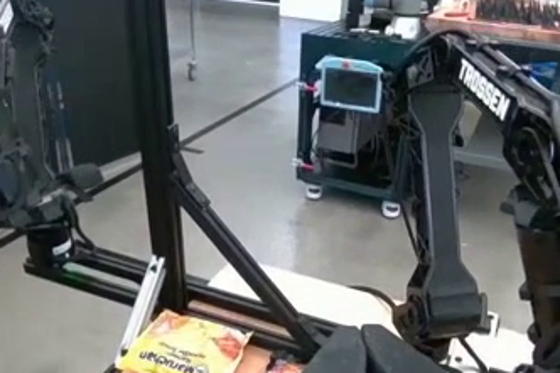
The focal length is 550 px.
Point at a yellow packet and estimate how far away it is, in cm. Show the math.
Position in the image: (186, 351)
Opposite edges: (138, 337), (235, 366)
Size in pixels = √((235 - 138)² + (366 - 337)²) = 101 px
Physical size ≈ 13.5 cm
Distance = focal length × physical size / size in pixels = 550 × 13.5 / 101 = 73.5 cm
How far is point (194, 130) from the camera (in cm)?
378.3
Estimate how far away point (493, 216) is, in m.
2.88
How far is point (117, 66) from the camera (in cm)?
297.3
